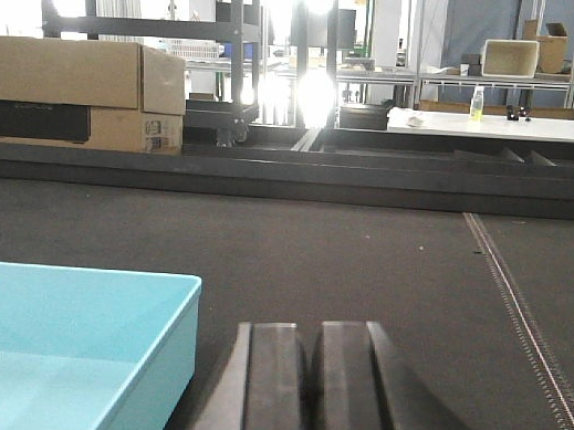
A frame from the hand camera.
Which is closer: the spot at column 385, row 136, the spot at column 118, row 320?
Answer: Of the spot at column 385, row 136 and the spot at column 118, row 320, the lower depth value goes to the spot at column 118, row 320.
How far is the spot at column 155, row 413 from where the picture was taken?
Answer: The spot at column 155, row 413 lies at roughly 0.445 m from the camera.
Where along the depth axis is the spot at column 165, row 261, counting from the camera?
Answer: In this image, the depth of the spot at column 165, row 261 is roughly 0.799 m.
